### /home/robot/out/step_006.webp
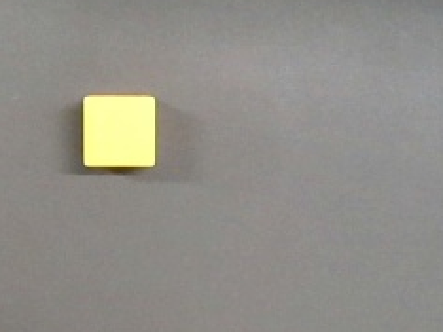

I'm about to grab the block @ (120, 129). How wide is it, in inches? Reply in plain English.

roughly 2.1 inches

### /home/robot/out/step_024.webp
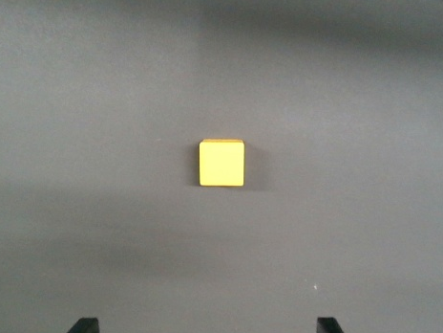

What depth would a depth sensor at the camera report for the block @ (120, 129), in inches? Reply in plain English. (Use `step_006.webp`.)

Somewhere near 20.5 inches.

